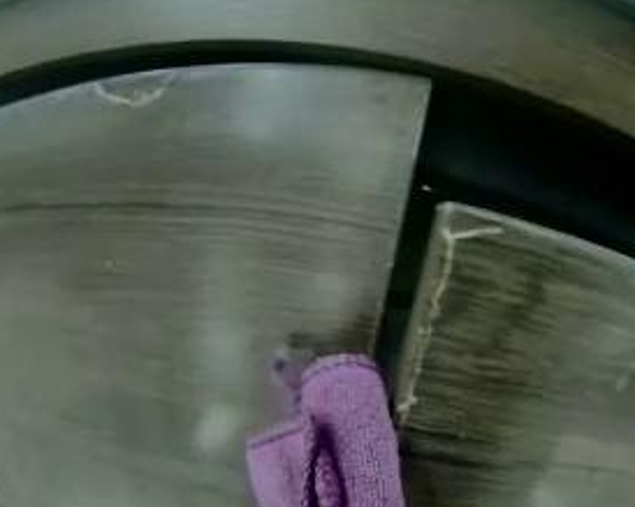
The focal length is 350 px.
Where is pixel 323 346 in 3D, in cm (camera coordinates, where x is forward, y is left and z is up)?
(14.1, -0.2, -3.7)

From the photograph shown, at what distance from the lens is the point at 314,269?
14.1cm

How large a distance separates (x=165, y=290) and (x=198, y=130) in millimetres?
70

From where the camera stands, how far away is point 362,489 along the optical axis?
74mm

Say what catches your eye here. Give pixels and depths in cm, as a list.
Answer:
- cabinet (156,258): 15.9 cm

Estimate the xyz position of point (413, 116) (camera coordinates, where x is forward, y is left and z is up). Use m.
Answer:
(0.129, -0.033, 0.051)

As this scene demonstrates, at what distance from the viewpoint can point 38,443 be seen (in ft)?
0.663

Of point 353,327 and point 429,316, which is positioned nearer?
point 429,316

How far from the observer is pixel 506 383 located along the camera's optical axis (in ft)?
0.278

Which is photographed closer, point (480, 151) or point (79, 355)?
point (480, 151)

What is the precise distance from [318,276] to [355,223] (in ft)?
0.082

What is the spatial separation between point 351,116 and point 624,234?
0.379ft

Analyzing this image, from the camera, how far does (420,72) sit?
12.6 cm

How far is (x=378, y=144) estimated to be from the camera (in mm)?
133

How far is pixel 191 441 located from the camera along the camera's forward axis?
0.163 metres

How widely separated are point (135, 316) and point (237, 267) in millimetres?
63

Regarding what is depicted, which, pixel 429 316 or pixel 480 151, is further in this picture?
pixel 480 151

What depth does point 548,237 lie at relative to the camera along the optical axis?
8.2 centimetres
